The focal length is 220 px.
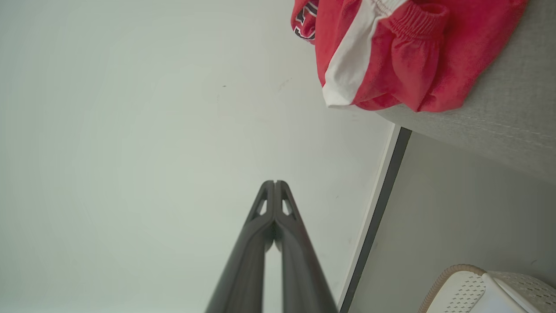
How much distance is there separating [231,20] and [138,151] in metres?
0.457

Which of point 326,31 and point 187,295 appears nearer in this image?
point 326,31

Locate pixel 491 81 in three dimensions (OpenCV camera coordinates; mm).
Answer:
(150, -53, 148)

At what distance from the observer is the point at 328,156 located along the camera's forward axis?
2.292 ft

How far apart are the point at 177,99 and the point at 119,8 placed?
242 millimetres

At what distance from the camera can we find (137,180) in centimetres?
67.7

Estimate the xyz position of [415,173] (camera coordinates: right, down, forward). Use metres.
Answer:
(0.431, 0.054, 0.665)

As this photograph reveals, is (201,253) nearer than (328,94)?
No

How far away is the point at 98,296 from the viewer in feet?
2.732

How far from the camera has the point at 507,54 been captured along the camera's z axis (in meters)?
0.133

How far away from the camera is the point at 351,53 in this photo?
0.175m

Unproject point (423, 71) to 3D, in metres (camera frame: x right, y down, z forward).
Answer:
(0.107, -0.063, 0.161)

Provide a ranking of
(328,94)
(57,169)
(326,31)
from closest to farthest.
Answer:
(326,31) < (328,94) < (57,169)

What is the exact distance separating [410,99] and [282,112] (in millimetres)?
454

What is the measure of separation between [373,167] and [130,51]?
30.86 inches

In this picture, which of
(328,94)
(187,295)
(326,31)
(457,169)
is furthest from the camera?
(187,295)

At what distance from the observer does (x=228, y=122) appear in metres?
0.639

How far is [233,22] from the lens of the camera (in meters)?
0.556

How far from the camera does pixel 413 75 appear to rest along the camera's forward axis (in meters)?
0.169

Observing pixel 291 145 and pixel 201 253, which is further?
pixel 201 253

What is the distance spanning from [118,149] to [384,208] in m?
0.919

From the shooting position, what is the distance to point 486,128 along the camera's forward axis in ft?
0.549

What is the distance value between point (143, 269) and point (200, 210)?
0.376 m
